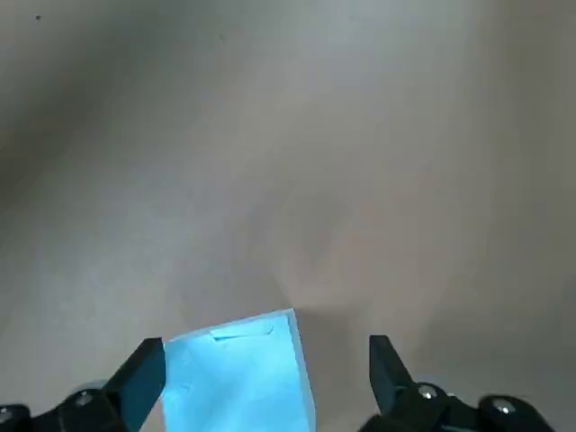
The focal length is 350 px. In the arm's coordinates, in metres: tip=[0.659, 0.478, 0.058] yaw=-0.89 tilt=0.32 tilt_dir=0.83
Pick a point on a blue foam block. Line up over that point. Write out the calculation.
Blue foam block: at (237, 377)
Going straight down, the gripper lands at: (270, 339)
Offset right in the picture ≈ -0.013 m
Offset up in the picture ≈ -0.015 m
Picture right, in the arm's axes = (cos(yaw), sin(yaw)) = (cos(-0.89), sin(-0.89)) = (0.629, -0.777)
Picture up, in the arm's axes = (-sin(yaw), cos(yaw)) = (0.777, 0.629)
Move = offset right × picture right + offset up × picture up = -0.013 × (0.629, -0.777) + (-0.015) × (0.777, 0.629) = (-0.020, 0.001) m
Goal = tip + move = (0.659, 0.478) + (-0.020, 0.001) = (0.639, 0.479) m
Distance to move = √((-0.020)² + 0.001²) = 0.02002 m
Lined up to begin with (within 0.02 m)? 0.02002 ≥ 0.02, so no
